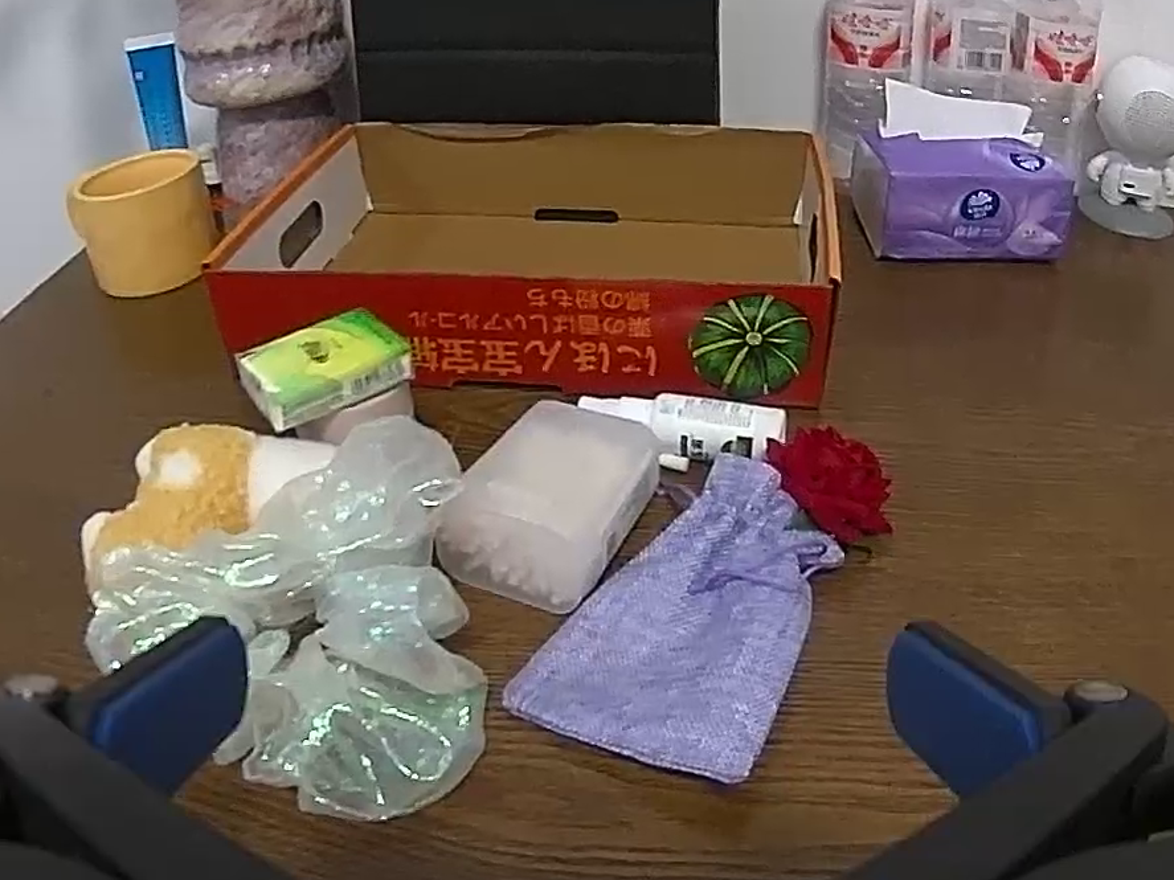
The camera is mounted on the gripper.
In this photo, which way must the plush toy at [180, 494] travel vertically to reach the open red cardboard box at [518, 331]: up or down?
Up
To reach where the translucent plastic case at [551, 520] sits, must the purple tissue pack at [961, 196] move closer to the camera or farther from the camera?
Closer
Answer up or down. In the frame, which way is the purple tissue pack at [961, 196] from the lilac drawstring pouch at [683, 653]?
Up
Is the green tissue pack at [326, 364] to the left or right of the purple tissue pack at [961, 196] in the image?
Left
